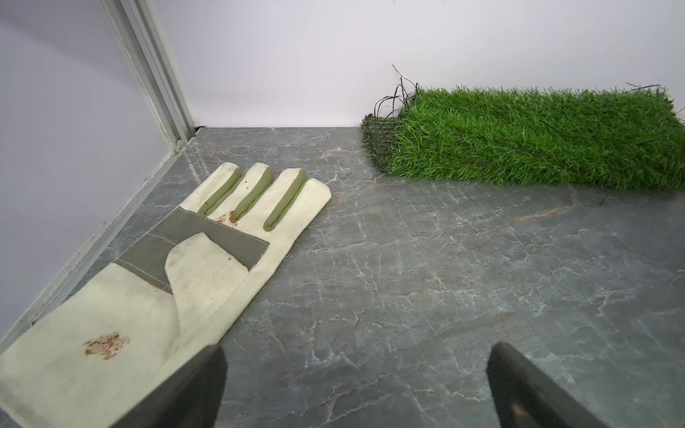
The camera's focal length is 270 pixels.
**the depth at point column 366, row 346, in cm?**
About 19cm.

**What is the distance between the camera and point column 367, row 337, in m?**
Close to 0.19m.

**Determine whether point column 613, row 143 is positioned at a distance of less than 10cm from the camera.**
no

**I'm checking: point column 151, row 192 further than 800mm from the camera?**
no

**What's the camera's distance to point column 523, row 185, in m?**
I'd estimate 0.31m.

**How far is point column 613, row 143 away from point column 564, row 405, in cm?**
I get 37cm.

